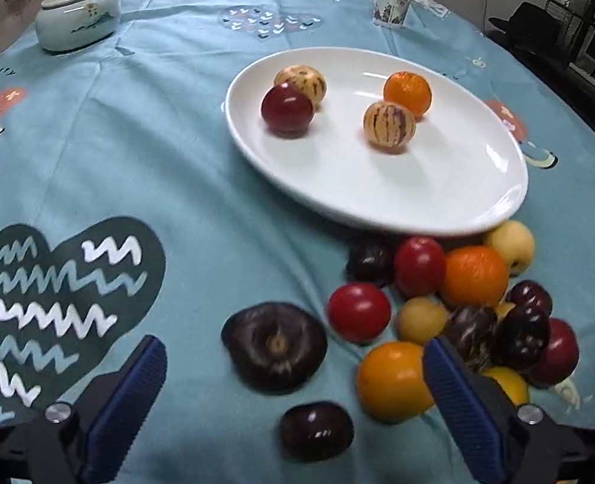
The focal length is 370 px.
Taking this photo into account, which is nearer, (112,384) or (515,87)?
(112,384)

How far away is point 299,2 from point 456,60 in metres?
0.30

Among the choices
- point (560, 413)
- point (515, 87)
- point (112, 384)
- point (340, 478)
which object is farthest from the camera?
point (515, 87)

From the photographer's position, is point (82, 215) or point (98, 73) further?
point (98, 73)

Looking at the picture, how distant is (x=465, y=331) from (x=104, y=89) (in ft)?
1.26

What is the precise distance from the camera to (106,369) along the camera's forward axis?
159 millimetres

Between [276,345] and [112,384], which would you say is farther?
[276,345]

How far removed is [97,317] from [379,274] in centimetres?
15.9

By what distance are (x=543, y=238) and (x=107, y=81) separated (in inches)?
18.02

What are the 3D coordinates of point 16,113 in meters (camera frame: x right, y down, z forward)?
(-0.301, -0.138, 0.286)

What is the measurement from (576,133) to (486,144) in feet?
0.72

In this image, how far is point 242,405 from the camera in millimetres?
159

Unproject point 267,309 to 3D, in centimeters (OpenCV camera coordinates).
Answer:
(-1.5, 3.2, 17.3)

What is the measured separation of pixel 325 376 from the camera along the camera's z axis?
17.3 cm

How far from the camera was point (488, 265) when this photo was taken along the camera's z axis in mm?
188

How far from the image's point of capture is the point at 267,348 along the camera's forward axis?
16.0 cm

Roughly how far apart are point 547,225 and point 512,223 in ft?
0.29

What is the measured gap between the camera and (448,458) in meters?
0.15

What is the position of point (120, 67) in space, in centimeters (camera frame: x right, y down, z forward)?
(-20.6, -20.4, 35.4)

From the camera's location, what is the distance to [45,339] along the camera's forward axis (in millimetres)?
162

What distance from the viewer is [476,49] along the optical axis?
1.646 feet

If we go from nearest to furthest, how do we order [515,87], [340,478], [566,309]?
[340,478] → [566,309] → [515,87]

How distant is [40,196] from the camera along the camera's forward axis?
222mm
